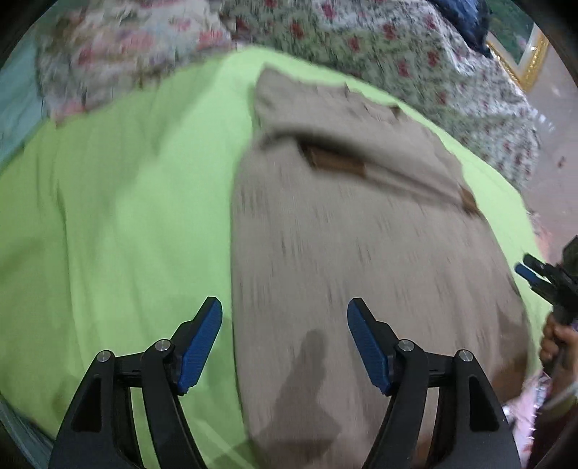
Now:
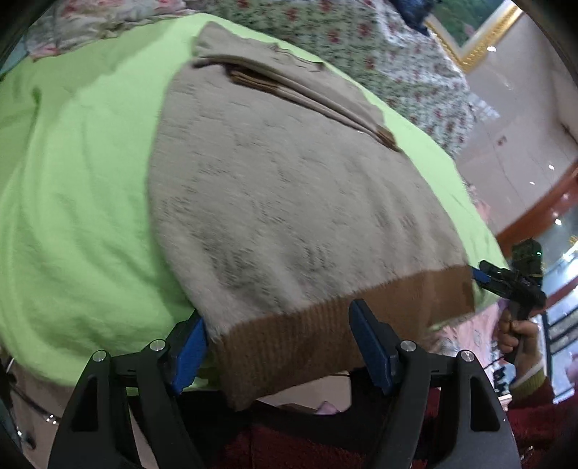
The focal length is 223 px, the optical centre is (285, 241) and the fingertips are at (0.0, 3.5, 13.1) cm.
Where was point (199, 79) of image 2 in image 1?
[269, 174]
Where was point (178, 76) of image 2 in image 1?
[243, 168]
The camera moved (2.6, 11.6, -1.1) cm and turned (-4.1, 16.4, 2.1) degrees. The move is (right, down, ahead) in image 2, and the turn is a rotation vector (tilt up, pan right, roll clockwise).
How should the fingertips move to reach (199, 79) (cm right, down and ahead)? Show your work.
Same point in image 1: (269, 174)
Lens distortion: too large to triangulate
Depth ≈ 19.2 cm
Right of the camera ≈ -10.0 cm
Down from the camera ≈ -18.8 cm
Offset = (right, down, depth) - fingertips = (-10.0, -18.8, 19.2) - (0.0, 3.5, 13.1) = (-10.0, -22.3, 6.1) cm
Between the fingers? no
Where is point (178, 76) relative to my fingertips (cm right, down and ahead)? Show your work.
Same point in image 1: (243, 168)
Lens distortion: too large to triangulate
Depth ≈ 18.5 cm
Right of the camera ≈ -12.7 cm
Down from the camera ≈ -19.5 cm
Offset = (right, down, depth) - fingertips = (-12.7, -19.5, 18.5) - (0.0, 3.5, 13.1) = (-12.7, -23.0, 5.4) cm
Between the fingers? no
